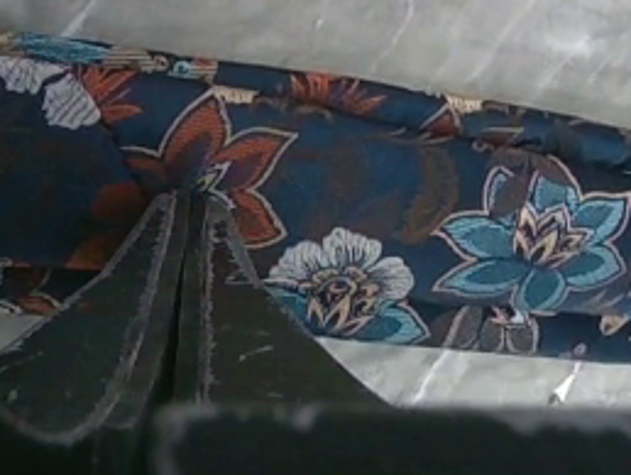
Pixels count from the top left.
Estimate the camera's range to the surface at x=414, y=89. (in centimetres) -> 17.1
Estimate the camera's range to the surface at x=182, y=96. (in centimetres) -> 14.3
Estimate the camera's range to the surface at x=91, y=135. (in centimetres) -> 13.7
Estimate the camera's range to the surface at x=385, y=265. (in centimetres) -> 17.2
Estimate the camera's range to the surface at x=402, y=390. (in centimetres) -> 19.8
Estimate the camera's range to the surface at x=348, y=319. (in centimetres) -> 17.5
